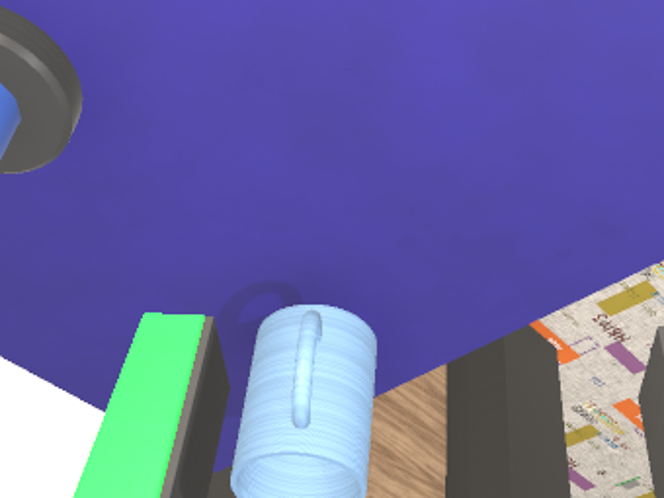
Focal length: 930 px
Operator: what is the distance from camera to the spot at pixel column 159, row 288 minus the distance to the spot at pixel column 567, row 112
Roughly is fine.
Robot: 0.12 m
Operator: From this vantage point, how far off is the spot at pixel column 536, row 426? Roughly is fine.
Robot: 1.73 m
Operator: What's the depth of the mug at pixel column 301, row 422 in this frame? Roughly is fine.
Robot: 0.49 m
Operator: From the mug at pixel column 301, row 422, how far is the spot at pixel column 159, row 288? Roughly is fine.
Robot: 0.13 m
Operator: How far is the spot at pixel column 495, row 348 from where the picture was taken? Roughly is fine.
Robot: 1.79 m
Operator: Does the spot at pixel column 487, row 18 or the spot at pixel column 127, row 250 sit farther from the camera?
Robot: the spot at pixel column 127, row 250
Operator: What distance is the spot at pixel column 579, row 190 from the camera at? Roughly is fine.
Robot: 0.47 m
